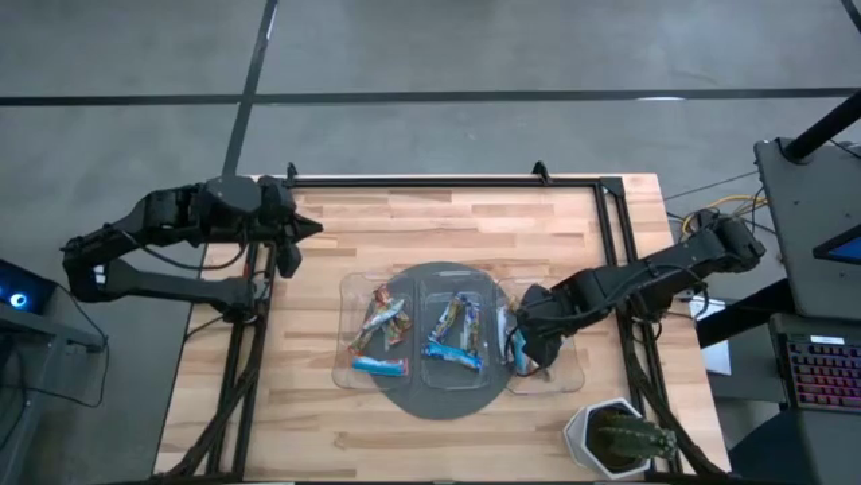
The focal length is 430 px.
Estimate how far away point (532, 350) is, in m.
0.795
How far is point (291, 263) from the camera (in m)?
0.678
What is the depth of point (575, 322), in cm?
69.5
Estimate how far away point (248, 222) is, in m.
0.673
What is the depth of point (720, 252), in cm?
63.0
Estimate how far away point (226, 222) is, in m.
0.618
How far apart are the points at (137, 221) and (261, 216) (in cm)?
16.5
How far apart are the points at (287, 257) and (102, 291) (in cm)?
33.7
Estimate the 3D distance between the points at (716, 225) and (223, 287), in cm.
91.5
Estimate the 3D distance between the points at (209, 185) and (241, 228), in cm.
10.2
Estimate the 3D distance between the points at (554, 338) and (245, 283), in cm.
65.2
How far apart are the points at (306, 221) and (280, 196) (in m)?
0.106
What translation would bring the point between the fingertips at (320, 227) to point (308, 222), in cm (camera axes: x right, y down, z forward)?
-1.6, -0.6, -2.3
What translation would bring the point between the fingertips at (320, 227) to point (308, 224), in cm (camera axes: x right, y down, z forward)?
-1.4, -0.4, -2.9
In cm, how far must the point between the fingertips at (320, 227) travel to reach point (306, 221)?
3.5
